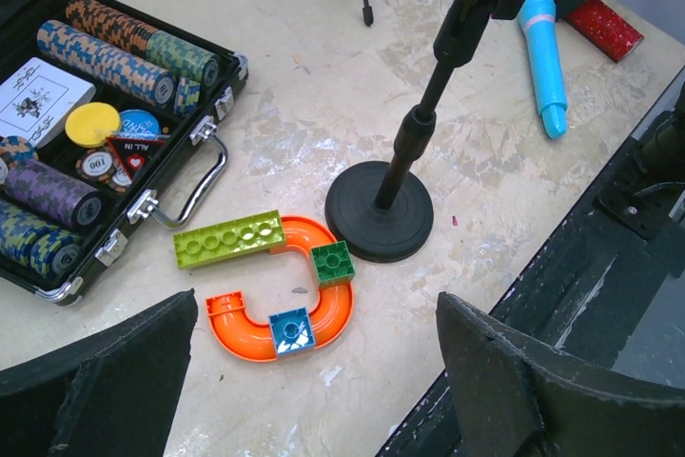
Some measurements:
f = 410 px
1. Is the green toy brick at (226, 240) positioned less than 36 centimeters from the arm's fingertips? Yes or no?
Yes.
